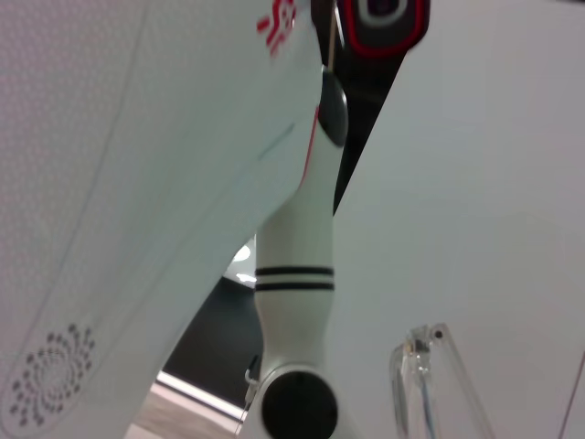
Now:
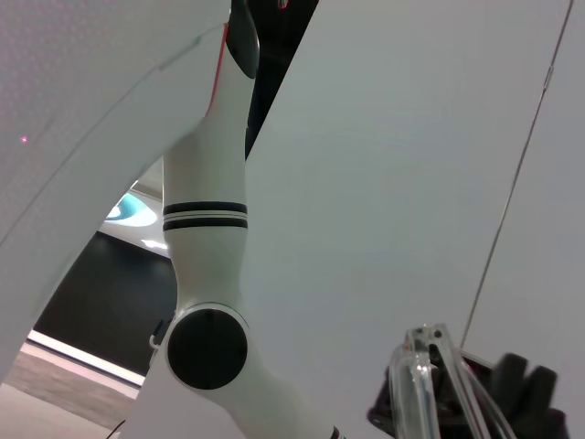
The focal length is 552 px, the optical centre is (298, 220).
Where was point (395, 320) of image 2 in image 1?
[494, 375]
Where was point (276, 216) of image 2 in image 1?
[366, 265]
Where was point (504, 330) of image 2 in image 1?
out of view
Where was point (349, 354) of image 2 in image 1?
[445, 409]
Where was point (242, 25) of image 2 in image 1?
[332, 97]
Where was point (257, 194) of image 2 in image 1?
[347, 243]
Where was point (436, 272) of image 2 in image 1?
[538, 324]
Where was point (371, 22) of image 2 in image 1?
[461, 69]
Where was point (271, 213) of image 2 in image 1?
[362, 262]
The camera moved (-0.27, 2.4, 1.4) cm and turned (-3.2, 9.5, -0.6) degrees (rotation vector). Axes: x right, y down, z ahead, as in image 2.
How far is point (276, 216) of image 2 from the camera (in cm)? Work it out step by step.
Same point in image 1: (366, 265)
Lens distortion: small
Corrected for the turn = (366, 265) rotated by (3.2, -9.5, 0.6) degrees = (274, 234)
Shift in y = 234 - 216 = 18 px
Pixels from centre = 234 - 220 = 14 px
Depth = (focal length * move down - pixels from centre * move ahead) / shift = (552 * 2.4 - 14 * 1.4) / 18 = (1324.8 - 19.6) / 18 = 1305.2 / 18 = 72.5 cm
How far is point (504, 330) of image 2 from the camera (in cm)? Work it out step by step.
Same point in image 1: out of view, so can't triangulate
Depth ~ 69.0 cm
